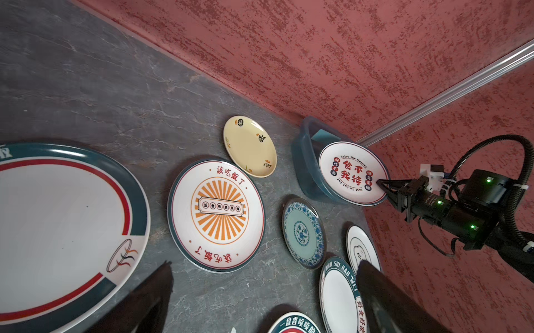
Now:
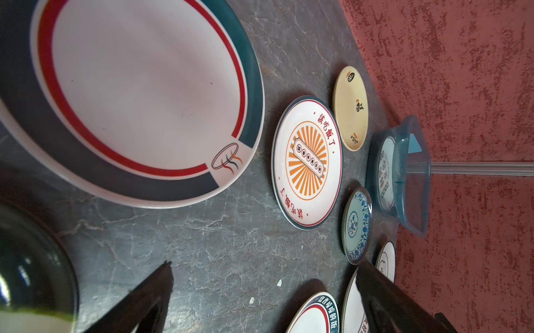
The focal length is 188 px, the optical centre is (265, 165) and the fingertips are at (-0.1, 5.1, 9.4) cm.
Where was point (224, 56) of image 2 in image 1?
[92, 179]
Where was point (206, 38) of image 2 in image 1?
[69, 176]
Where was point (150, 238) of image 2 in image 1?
out of view
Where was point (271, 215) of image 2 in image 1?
[198, 275]
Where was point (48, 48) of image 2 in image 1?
out of view
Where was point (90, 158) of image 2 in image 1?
out of view
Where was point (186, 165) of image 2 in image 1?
[79, 284]
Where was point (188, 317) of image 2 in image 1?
out of view
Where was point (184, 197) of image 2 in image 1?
[80, 314]
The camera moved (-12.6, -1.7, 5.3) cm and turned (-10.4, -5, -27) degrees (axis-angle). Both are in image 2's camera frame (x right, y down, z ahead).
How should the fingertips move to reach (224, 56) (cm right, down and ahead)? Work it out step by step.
Same point in image 1: (92, 179)
Lens distortion: small
Without the rotation = (92, 179) rotated by (10.4, 5, 27) degrees = (133, 72)
Parallax in x = 133 - 224 = -91 px
Pixels from centre = 133 - 265 = -132 px
Depth = (focal length · move right - pixels from centre · move ahead) / parallax = (188 · (-12.6) - (-132) · 5.3) / (-91) = (-2368.8 - (-699.6)) / (-91) = -1669.2 / (-91) = 18.3 cm
Right of the camera ≈ -4.0 cm
Down from the camera ≈ -9.9 cm
From the fingertips = (right, down, depth) - fingertips = (-4.0, -9.9, 18.3) - (-0.1, 5.1, 9.4) = (-3.9, -15.0, 8.9) cm
Between the fingers? no
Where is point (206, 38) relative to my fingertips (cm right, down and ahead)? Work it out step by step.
Same point in image 1: (69, 176)
Lens distortion: small
Without the rotation = (69, 176) rotated by (10.4, 5, 27) degrees = (115, 60)
Parallax in x = 115 - 206 = -91 px
Pixels from centre = 115 - 265 = -150 px
Depth = (focal length · move right - pixels from centre · move ahead) / parallax = (188 · (-12.6) - (-150) · 5.3) / (-91) = (-2368.8 - (-795)) / (-91) = -1573.8 / (-91) = 17.3 cm
Right of the camera ≈ -5.4 cm
Down from the camera ≈ -10.9 cm
From the fingertips = (right, down, depth) - fingertips = (-5.4, -10.9, 17.3) - (-0.1, 5.1, 9.4) = (-5.3, -16.0, 7.9) cm
Between the fingers? no
